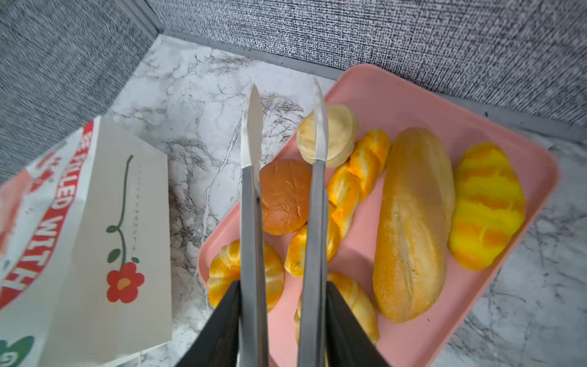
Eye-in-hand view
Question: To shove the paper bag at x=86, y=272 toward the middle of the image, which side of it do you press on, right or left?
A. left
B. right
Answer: A.

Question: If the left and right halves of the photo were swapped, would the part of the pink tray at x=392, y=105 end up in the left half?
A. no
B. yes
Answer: B.

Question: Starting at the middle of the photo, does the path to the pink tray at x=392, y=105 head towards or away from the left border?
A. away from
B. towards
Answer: A.

